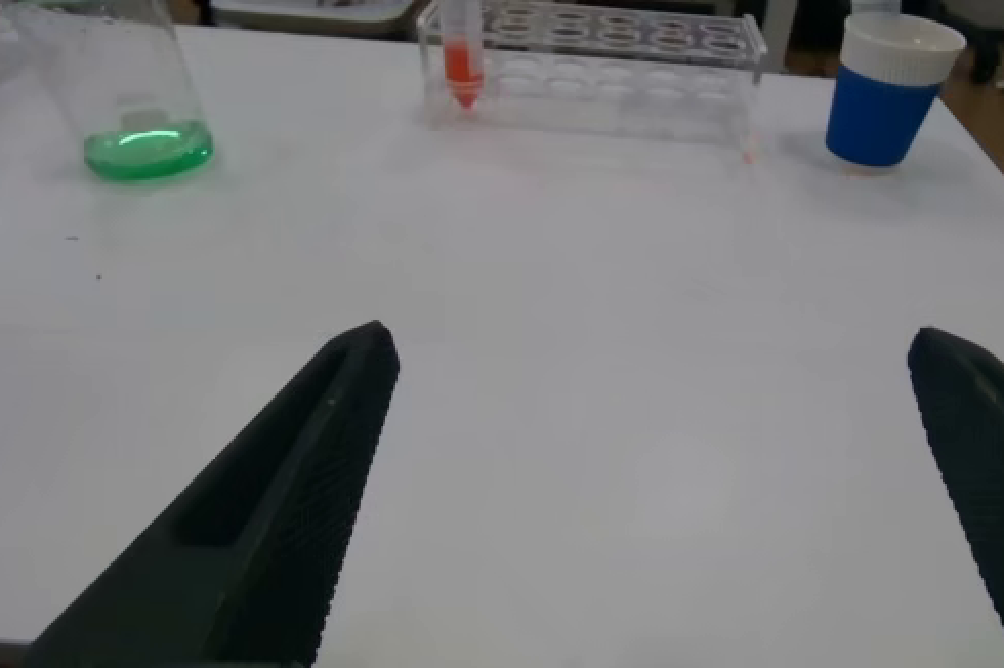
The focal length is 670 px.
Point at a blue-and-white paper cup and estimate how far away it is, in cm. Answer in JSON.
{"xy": [902, 50], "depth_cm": 41.4}
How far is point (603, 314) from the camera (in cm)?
35.2
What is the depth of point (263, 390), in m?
0.297
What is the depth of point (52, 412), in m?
0.280
